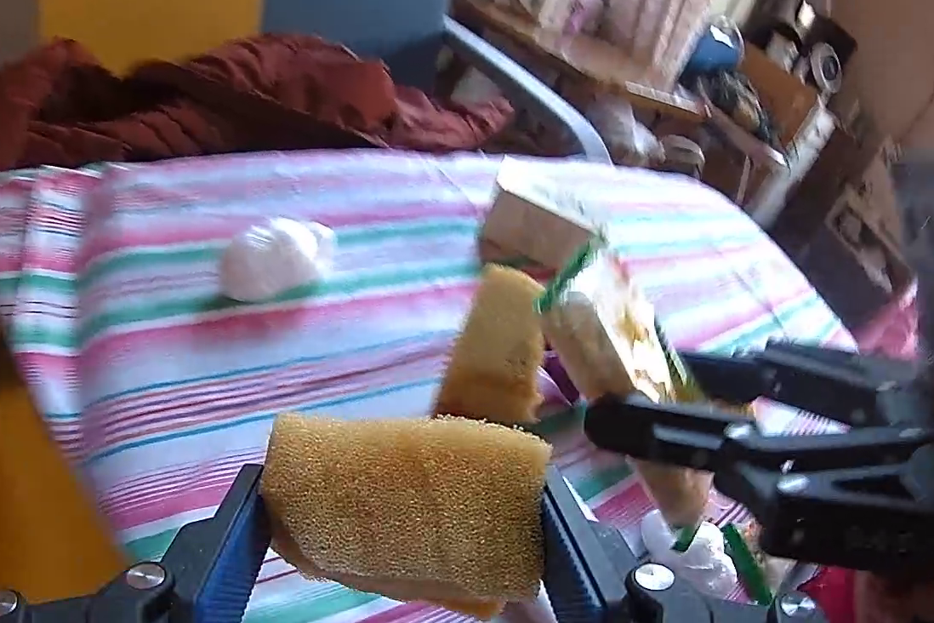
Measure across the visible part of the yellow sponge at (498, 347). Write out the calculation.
Physical span ≈ 4.6 cm
Edge pixels: (458, 336), (542, 360)
Span in pixels = √((542 - 458)² + (360 - 336)²) = 87 px
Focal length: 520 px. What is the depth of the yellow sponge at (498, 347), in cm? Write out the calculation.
Depth = focal length × physical span / span in pixels = 520 × 4.6 / 87 = 27.5 cm
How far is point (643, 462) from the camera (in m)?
0.152
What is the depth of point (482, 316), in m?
0.281
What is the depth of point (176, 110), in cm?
44.2
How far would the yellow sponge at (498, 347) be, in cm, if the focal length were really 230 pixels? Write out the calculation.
Depth = focal length × physical span / span in pixels = 230 × 4.6 / 87 = 12.2 cm
